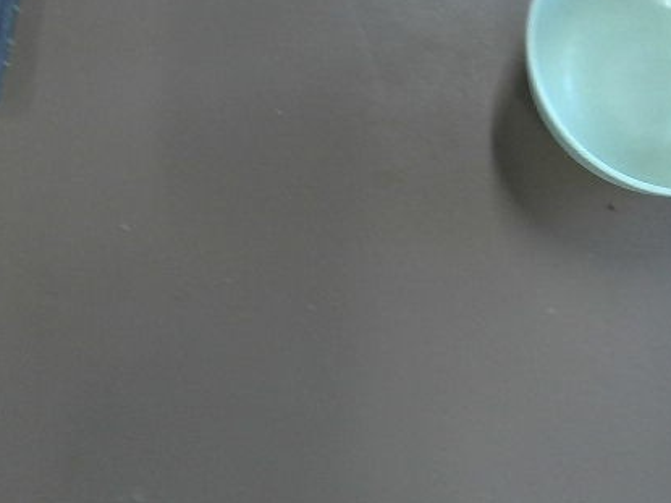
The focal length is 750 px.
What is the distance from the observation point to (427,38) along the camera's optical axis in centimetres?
36.9

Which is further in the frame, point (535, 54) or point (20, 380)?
point (20, 380)

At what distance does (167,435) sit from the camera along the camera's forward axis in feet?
1.170

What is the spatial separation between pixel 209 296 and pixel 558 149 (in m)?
0.184

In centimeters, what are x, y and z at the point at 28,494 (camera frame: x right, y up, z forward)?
(-14.1, -11.1, 35.8)

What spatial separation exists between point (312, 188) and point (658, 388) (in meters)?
0.190

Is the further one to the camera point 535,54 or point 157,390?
point 157,390

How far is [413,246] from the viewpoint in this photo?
359 millimetres

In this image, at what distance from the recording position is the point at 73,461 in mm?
358

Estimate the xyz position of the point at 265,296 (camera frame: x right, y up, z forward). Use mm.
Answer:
(-33, -21, 360)

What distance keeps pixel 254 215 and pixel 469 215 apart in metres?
0.104

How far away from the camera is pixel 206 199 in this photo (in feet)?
1.203

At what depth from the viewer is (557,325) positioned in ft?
1.152

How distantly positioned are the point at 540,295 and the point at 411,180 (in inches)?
3.27

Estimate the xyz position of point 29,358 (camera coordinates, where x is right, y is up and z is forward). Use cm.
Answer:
(-14.3, -5.0, 36.4)

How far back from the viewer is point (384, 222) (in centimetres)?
36.1

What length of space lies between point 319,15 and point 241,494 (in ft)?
0.767

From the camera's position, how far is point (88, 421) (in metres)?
0.359

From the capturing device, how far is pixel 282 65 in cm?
37.1

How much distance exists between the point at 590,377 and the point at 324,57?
0.202 meters
